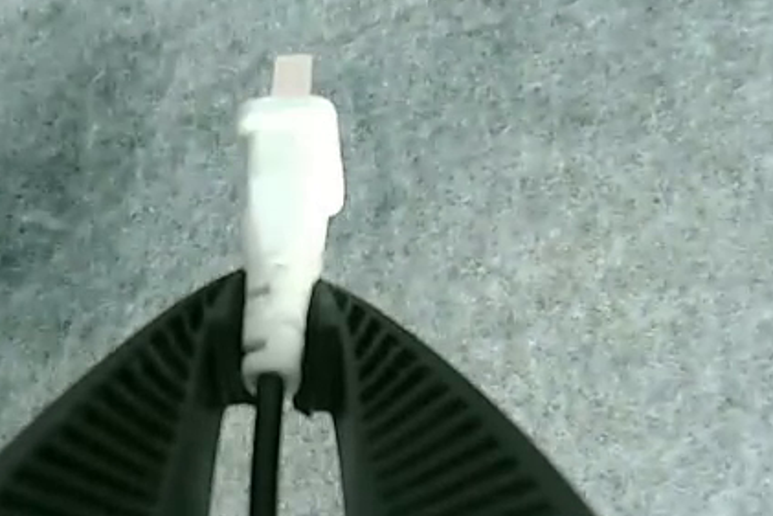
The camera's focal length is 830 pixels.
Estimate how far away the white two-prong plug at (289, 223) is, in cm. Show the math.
Real size ≈ 1.3 cm
Endpoints: (243, 225), (329, 223)
Apparent size = √((329 − 243)² + (225 − 223)²) = 86 px
Depth = focal length × real size ÷ apparent size = 830 × 1.3 ÷ 86 = 12.5 cm
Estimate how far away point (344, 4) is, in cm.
20.7
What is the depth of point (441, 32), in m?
0.207
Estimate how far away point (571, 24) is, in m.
0.207
